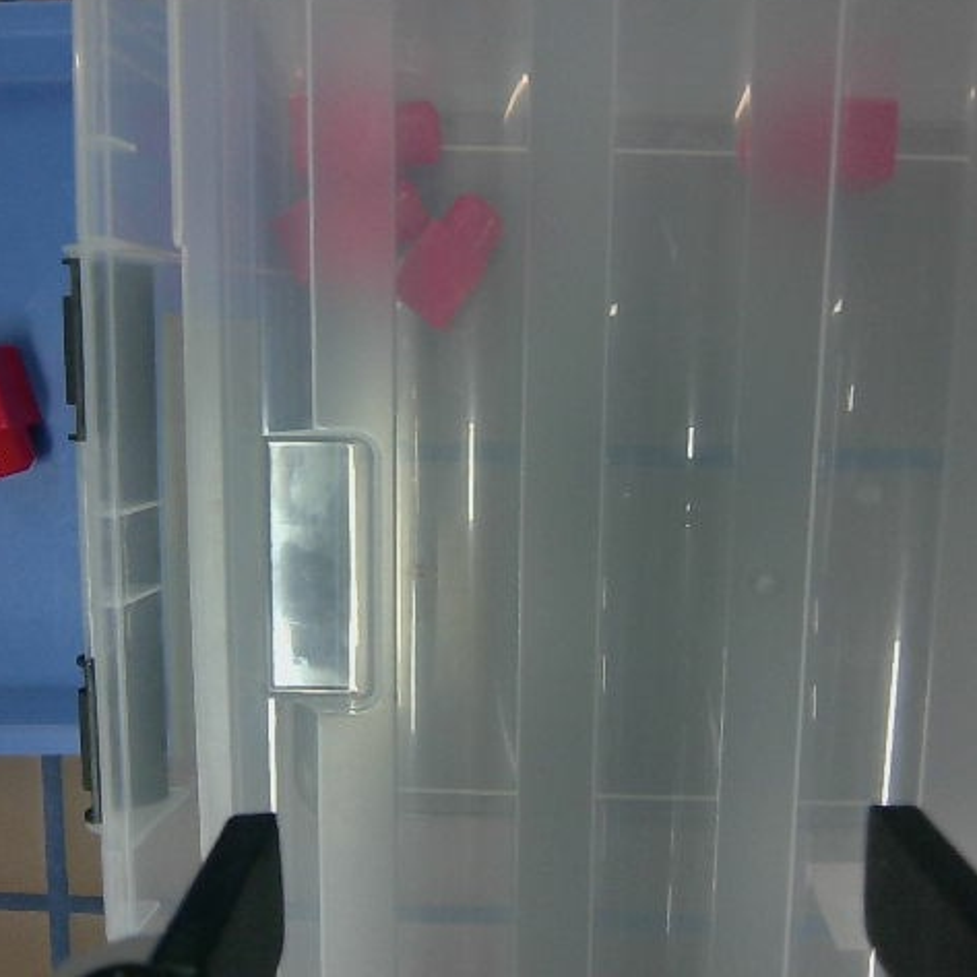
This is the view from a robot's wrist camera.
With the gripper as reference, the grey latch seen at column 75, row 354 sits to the left.
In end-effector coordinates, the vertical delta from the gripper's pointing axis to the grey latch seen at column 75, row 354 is 8 cm up.
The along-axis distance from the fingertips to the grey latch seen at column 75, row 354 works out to 13 cm.
